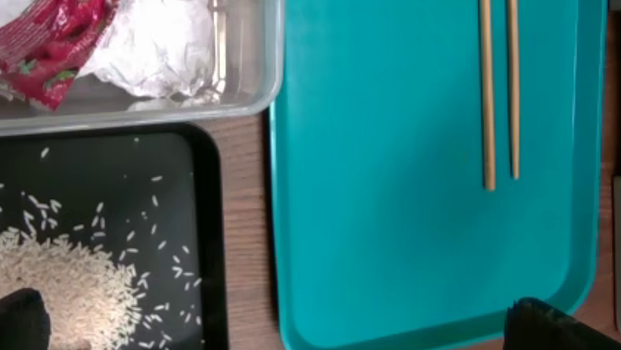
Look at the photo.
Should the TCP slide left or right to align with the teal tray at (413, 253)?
Right
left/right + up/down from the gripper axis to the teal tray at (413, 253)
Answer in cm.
Right 10.9 centimeters, down 17.6 centimeters
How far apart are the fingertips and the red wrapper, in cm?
20.3 centimeters
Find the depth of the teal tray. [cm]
38.7 centimeters
